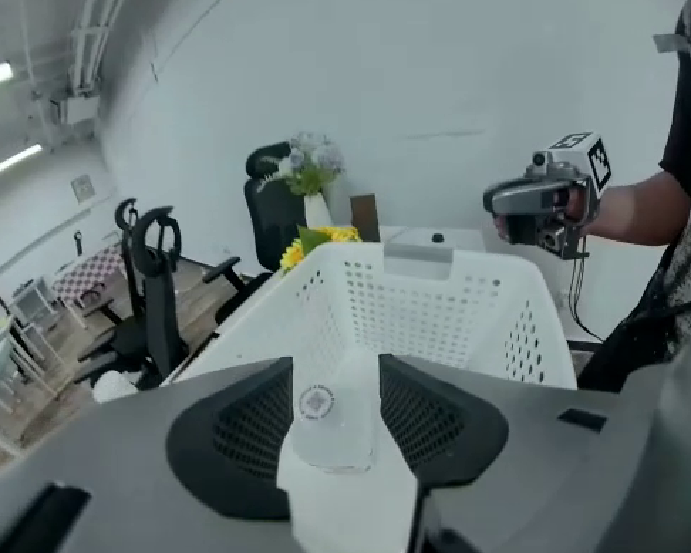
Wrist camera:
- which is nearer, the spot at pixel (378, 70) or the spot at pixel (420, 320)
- The spot at pixel (420, 320)
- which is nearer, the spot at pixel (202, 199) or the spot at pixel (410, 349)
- The spot at pixel (410, 349)
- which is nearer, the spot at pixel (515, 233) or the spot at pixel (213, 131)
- The spot at pixel (515, 233)
